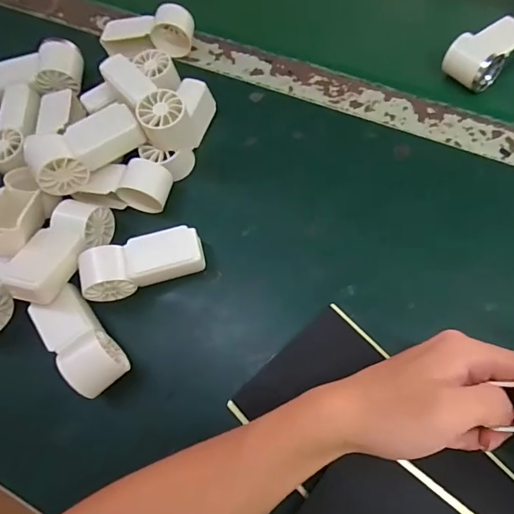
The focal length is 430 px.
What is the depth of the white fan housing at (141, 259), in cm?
34.5
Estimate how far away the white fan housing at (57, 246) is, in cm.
34.0
